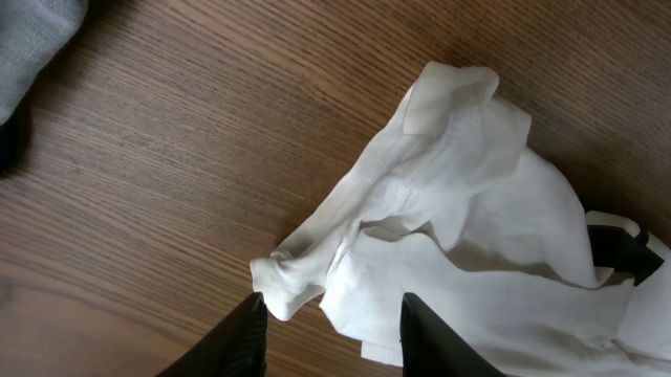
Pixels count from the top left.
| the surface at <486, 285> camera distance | 0.193 m. |
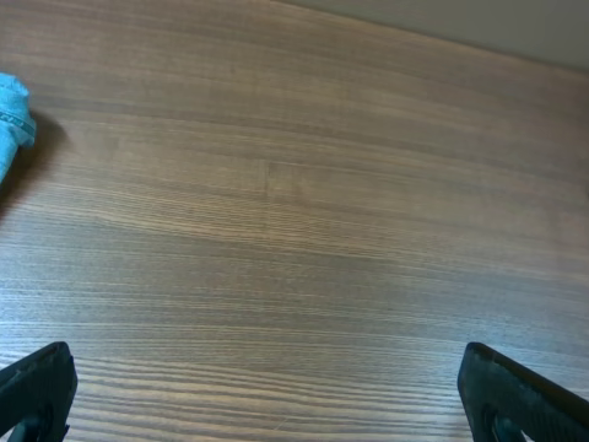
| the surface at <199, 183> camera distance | 0.411 m. |
